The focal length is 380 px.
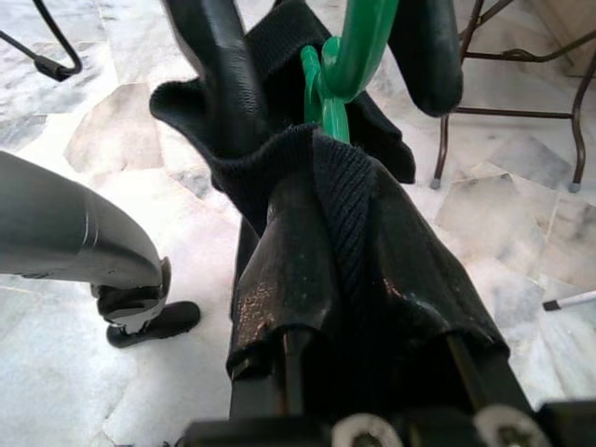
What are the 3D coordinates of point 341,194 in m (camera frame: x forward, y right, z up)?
(0.066, 0.008, 0.005)

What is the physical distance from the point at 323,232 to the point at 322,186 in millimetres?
11

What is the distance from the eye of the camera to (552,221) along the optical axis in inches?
42.50

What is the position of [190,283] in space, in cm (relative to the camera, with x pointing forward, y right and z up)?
(88.5, -25.5, -15.1)

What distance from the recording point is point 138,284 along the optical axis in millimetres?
479

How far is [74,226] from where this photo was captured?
1.072 ft

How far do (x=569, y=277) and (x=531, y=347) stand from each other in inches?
9.62

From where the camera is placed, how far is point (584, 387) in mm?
872

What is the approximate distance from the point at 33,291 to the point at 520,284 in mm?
1206

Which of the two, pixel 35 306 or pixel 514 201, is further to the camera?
pixel 514 201

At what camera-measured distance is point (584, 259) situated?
3.383 feet

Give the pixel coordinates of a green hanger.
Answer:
[358,43]

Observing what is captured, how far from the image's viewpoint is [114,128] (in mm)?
1090

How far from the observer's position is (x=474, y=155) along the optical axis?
3.828 ft

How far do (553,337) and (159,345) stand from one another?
3.101ft

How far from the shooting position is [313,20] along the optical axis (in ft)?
0.42

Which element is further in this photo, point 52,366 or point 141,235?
point 52,366

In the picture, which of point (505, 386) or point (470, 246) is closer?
point (505, 386)
